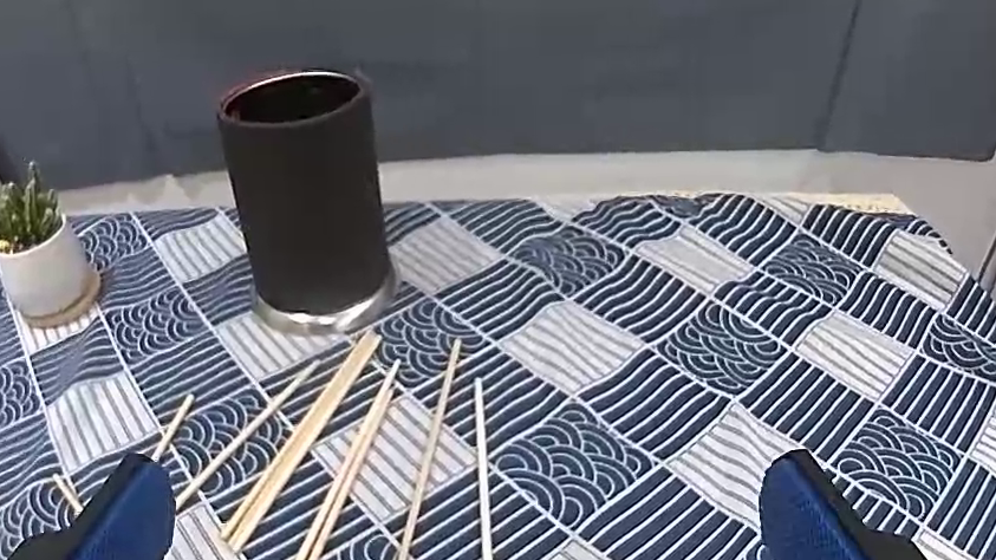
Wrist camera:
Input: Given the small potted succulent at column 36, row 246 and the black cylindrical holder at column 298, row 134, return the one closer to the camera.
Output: The black cylindrical holder
